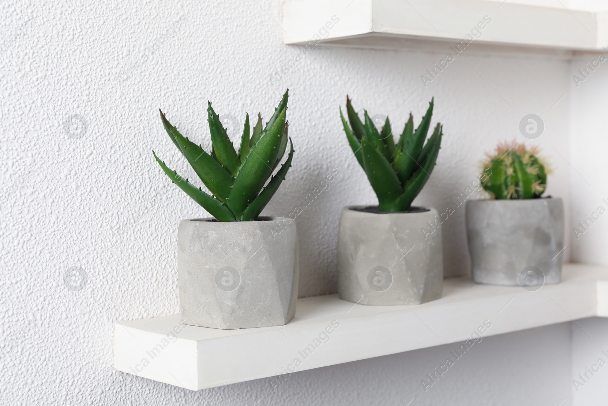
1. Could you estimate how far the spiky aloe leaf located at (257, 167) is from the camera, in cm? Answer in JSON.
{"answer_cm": 60.4}
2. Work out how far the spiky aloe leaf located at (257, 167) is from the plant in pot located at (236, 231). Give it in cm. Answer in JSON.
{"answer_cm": 4.6}
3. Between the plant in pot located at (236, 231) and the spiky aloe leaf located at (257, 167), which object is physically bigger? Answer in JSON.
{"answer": "plant in pot"}
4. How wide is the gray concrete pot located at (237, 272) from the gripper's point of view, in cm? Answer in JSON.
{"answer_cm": 8.0}
